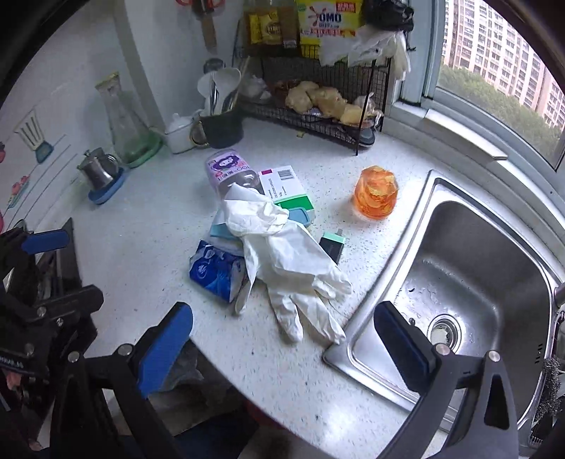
Q: What's the camera depth reading for the surface at (342, 219) (centimetres)?
A: 30.2 centimetres.
Q: Taking depth into account, what's the distance between the surface at (256, 218) and the surface at (342, 219) (centimetres)?
A: 13.8 centimetres.
Q: Of the surface at (142, 151) and the surface at (410, 226), which sits deeper in the scene?
A: The surface at (142, 151).
Q: Is the surface at (451, 314) nearer to the camera than the surface at (256, 218), or the other way round?
A: The surface at (256, 218).
Q: Taking depth into account, what's the distance between the surface at (451, 314) and the surface at (283, 376) (centimetres)?
A: 43.7 centimetres.
